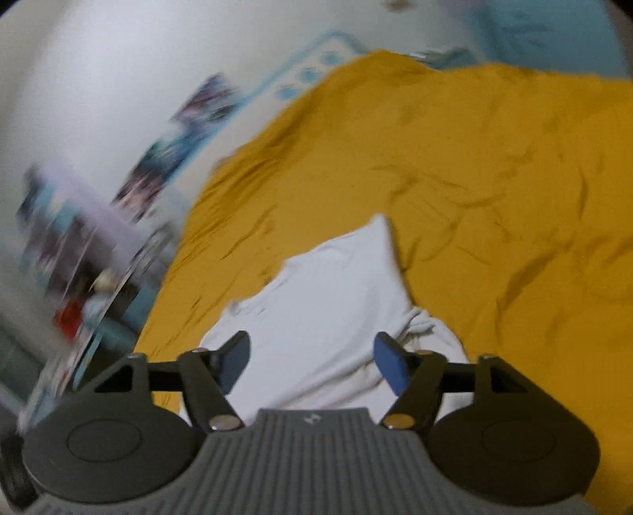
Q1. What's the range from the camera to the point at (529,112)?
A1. Roughly 0.33 m from the viewpoint.

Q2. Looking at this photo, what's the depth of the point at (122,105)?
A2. 1.51 m from the camera.

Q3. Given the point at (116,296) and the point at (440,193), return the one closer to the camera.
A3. The point at (440,193) is nearer the lens.

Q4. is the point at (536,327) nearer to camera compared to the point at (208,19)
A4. Yes.

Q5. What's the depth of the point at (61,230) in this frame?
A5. It's roughly 1.67 m from the lens.

